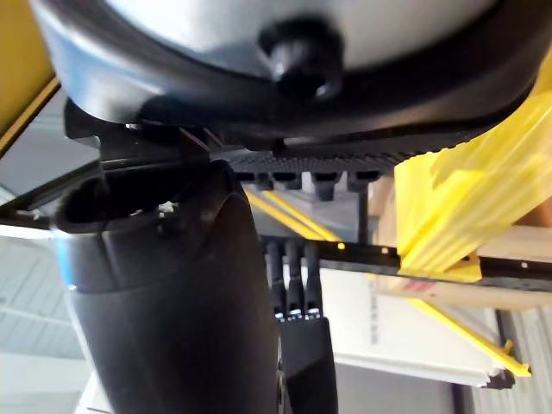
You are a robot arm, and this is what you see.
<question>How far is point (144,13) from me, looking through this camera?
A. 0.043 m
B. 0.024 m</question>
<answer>A</answer>
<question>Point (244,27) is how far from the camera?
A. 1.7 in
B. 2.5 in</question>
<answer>A</answer>
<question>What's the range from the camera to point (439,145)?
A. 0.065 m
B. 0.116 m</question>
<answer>A</answer>
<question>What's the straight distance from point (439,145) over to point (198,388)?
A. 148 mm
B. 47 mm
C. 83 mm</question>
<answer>C</answer>
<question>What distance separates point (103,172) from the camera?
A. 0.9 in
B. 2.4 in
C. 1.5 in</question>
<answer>B</answer>
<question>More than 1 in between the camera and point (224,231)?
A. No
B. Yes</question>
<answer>B</answer>
